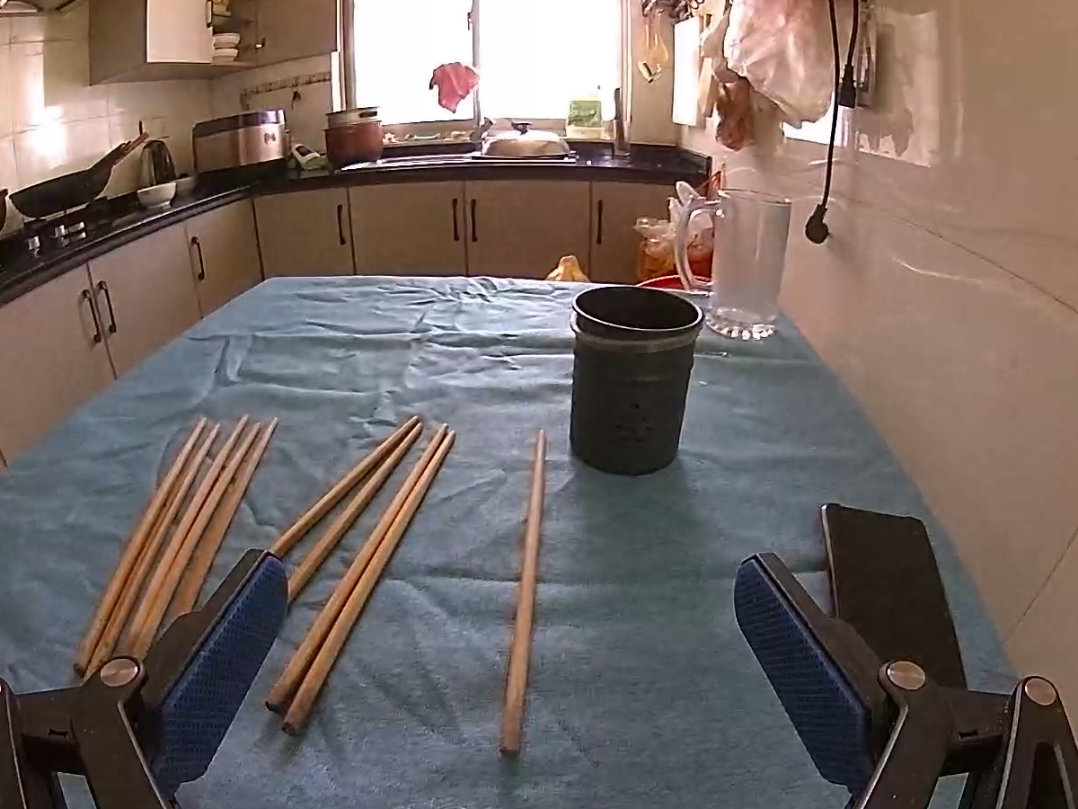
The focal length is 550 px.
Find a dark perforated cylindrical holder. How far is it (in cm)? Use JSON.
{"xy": [633, 333], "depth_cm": 29.8}
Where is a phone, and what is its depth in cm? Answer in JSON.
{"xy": [888, 589], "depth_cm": 22.7}
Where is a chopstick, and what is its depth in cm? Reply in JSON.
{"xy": [513, 710], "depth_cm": 19.3}
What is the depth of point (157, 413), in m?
0.404
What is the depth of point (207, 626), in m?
0.079
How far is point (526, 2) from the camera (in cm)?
173.8
